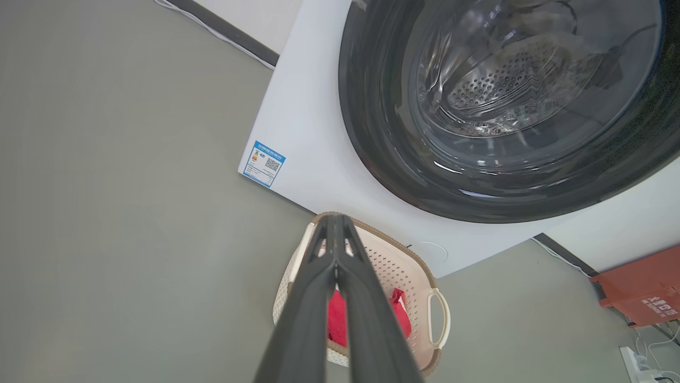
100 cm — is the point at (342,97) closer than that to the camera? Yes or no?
Yes
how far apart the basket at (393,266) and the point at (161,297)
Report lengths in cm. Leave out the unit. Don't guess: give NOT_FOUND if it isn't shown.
45.9
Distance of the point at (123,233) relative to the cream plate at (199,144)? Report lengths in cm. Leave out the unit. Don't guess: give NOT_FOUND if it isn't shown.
NOT_FOUND
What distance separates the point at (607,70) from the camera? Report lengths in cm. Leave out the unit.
36.2
